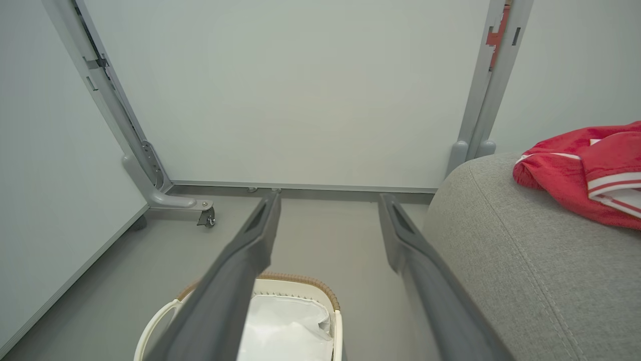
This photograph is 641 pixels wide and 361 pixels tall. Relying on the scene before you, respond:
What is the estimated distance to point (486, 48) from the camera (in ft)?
1.812

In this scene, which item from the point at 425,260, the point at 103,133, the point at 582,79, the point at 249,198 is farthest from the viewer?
the point at 249,198

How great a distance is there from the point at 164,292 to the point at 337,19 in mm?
823

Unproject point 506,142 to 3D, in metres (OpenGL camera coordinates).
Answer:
(0.516, 0.155, -0.671)

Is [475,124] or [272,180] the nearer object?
[475,124]

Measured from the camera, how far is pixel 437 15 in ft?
1.744

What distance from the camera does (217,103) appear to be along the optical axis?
0.738m

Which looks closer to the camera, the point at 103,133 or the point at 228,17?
the point at 228,17

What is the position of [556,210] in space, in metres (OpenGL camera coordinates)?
(0.277, -0.014, -0.279)

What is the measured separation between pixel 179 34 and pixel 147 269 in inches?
26.38

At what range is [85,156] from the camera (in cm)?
63.1

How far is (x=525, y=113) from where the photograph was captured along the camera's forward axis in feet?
2.026

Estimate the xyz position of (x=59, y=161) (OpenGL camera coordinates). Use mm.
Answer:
(-633, 89, -572)

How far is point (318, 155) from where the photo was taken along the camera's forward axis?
31.01 inches

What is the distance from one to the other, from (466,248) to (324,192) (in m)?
0.666

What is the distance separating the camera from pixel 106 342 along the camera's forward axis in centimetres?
56.1

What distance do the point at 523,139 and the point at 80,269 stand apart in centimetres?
124.4

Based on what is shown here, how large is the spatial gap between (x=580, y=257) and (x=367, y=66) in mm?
566

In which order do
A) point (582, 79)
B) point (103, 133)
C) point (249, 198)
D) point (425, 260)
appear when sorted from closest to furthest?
point (425, 260) → point (582, 79) → point (103, 133) → point (249, 198)

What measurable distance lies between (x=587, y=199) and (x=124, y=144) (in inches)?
40.55

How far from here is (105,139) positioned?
0.685 m

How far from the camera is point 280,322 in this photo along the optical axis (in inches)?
20.55
